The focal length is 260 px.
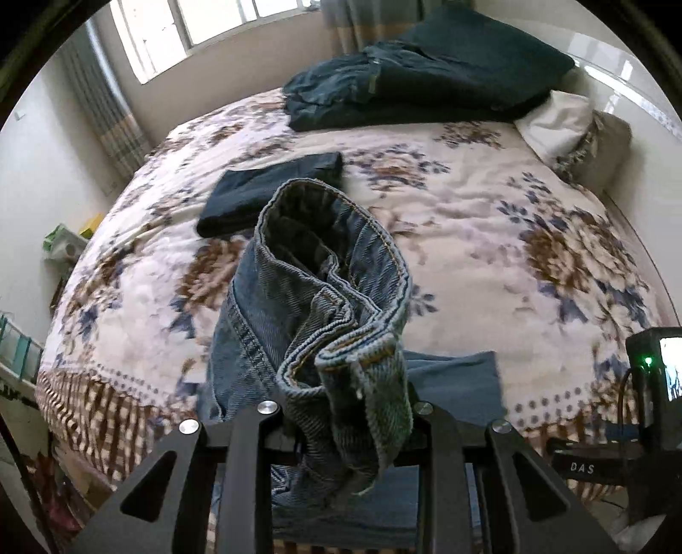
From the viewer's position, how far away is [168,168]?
2.567 ft

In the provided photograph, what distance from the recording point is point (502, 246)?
343mm

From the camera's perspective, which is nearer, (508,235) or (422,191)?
(508,235)

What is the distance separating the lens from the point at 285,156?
59.5 cm

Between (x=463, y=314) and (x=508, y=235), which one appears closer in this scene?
(x=463, y=314)

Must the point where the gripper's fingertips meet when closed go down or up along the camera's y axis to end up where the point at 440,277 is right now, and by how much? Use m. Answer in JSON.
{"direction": "up", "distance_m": 0.049}

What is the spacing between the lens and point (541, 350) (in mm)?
246

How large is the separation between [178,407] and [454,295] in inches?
15.41

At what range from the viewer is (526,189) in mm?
421

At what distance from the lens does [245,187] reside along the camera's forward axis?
1.635 ft

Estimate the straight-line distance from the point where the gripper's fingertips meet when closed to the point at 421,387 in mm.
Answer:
165

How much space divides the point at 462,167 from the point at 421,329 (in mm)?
392

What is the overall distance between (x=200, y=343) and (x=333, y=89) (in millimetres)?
799

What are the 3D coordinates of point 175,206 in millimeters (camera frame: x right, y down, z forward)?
(-443, -217, 569)

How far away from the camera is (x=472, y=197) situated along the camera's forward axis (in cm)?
41.8

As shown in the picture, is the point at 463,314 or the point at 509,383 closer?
the point at 509,383

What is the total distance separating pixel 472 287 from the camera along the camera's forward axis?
31.1 centimetres

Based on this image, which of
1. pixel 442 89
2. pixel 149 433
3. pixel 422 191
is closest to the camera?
pixel 149 433

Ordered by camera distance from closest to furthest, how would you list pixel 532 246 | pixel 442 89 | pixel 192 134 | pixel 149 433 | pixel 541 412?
pixel 541 412, pixel 149 433, pixel 532 246, pixel 442 89, pixel 192 134

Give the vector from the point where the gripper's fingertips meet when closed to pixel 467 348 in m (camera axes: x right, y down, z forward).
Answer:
(0.142, 0.034, 0.139)

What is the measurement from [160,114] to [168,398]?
6.902ft

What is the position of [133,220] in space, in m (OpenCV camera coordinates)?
(-0.651, -0.209, 0.602)

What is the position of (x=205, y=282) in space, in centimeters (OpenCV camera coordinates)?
(-22.9, -1.0, 39.7)

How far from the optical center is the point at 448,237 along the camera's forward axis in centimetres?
36.8

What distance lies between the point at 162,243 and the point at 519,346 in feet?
2.264

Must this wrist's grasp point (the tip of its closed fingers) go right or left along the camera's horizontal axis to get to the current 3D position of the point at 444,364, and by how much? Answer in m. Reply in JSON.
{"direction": "right", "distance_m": 0.110}

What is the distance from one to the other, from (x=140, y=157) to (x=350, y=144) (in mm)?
1945
